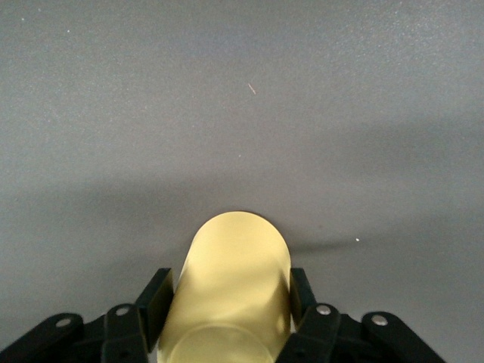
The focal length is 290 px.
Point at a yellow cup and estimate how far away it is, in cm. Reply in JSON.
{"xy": [229, 315], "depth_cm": 11.4}
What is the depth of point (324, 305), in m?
0.115
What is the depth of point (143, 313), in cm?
11.8
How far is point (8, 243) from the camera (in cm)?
20.8
